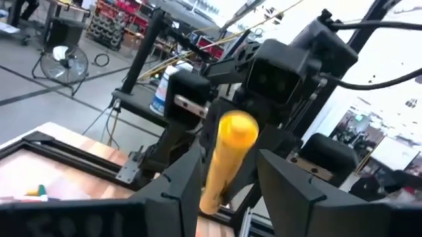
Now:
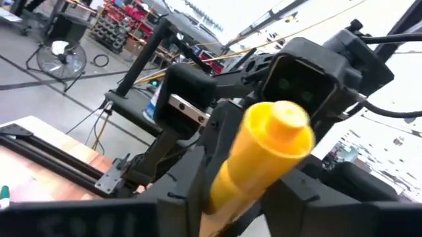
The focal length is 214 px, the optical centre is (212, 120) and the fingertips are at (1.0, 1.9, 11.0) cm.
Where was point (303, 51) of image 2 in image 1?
[270, 54]
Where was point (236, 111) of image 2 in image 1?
[227, 106]
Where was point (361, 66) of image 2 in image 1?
[327, 54]
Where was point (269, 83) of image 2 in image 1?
[250, 81]
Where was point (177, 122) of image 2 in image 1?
[182, 116]
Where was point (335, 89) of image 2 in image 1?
[299, 80]
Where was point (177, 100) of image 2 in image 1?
[181, 100]
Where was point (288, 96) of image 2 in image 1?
[267, 87]
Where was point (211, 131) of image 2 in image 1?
[210, 123]
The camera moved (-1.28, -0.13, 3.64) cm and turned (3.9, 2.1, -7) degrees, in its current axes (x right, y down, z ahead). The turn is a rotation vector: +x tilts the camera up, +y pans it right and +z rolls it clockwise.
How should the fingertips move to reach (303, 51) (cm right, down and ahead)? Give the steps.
In image 1: (270, 54)
Lens distortion: small
Corrected for the turn = (270, 54) rotated by (-3.9, -2.1, 7) degrees = (267, 77)
Shift in x = 267 - 303 = -36 px
Pixels from centre = 267 - 212 = 55 px
Depth = (focal length · move right - pixels from centre · move ahead) / shift = (214 · (-1.28) - 55 · 3.64) / (-36) = (-273.92 - 200.2) / (-36) = -474.12 / (-36) = 13.2 cm
Right of the camera = (x - centre x) · depth / focal length = (303 - 212) · 13.2 / 214 = 5.6 cm
Down from the camera = (y - centre y) · depth / focal length = (51 - 120) · 13.2 / 214 = -4.3 cm
From the fingertips = (right, down, depth) - fingertips = (5.6, -4.3, 13.2) - (1.0, 1.9, 11.0) = (4.6, -6.2, 2.2) cm
If I closed now, would that point be between the fingertips? no
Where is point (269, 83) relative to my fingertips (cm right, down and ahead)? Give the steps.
In image 1: (250, 81)
Lens distortion: small
Corrected for the turn = (250, 81) rotated by (-3.9, -2.1, 7) degrees = (245, 100)
Shift in x = 245 - 269 = -24 px
Pixels from centre = 245 - 212 = 33 px
Depth = (focal length · move right - pixels from centre · move ahead) / shift = (214 · (-1.28) - 33 · 3.64) / (-24) = (-273.92 - 120.12) / (-24) = -394.04 / (-24) = 16.4 cm
Right of the camera = (x - centre x) · depth / focal length = (269 - 212) · 16.4 / 214 = 4.4 cm
Down from the camera = (y - centre y) · depth / focal length = (83 - 120) · 16.4 / 214 = -2.8 cm
From the fingertips = (right, down, depth) - fingertips = (4.4, -2.8, 16.4) - (1.0, 1.9, 11.0) = (3.4, -4.7, 5.4) cm
If I closed now, would that point be between the fingertips? no
